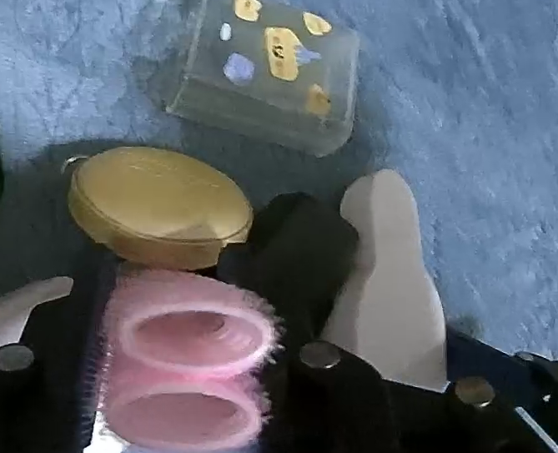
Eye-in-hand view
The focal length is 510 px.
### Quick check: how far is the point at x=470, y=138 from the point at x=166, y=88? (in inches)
5.7 in

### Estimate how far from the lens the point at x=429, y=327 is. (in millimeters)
175 mm

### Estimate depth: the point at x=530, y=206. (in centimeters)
24.3 cm

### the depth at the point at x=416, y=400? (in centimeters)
8.4 cm

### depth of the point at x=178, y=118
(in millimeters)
174 mm

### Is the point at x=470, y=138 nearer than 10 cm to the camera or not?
No

